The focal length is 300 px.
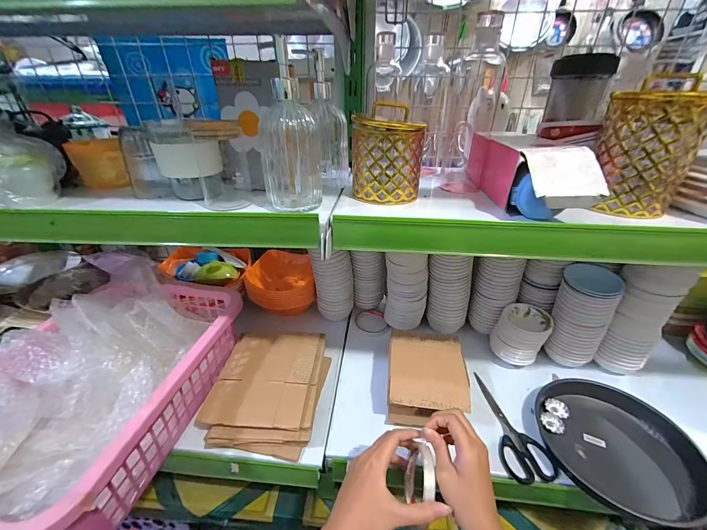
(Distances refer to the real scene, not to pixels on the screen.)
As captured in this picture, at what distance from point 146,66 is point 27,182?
1.276ft

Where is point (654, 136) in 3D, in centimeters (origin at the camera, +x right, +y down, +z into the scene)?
(34.2, -14.6, 33.8)

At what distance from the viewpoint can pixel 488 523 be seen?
0.31m

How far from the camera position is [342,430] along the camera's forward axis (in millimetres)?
510

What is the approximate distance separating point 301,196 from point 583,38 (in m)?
2.52

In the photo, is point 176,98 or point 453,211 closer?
point 453,211

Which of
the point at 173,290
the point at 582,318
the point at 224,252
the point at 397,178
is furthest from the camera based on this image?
the point at 224,252

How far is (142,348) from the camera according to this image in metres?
0.48

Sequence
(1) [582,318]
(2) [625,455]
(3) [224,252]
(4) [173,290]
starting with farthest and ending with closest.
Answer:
1. (3) [224,252]
2. (4) [173,290]
3. (1) [582,318]
4. (2) [625,455]

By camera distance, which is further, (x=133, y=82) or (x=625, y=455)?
(x=133, y=82)

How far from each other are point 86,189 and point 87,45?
1.725ft

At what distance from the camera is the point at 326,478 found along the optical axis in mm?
472

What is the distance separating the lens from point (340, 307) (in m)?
0.72

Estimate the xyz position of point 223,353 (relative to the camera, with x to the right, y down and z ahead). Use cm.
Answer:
(-25.8, 17.6, 59.1)

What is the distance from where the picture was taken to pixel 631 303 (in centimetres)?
52.7

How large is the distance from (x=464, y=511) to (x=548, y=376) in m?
0.40

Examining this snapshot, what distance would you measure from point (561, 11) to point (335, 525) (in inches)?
109.08

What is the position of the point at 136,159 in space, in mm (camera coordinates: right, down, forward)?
(-318, -154, 435)

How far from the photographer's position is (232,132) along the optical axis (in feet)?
1.24

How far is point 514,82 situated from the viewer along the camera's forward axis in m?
2.15

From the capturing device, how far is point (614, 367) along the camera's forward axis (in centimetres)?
58.3

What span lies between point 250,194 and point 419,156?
0.808 feet

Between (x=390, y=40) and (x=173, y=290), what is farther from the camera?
(x=173, y=290)
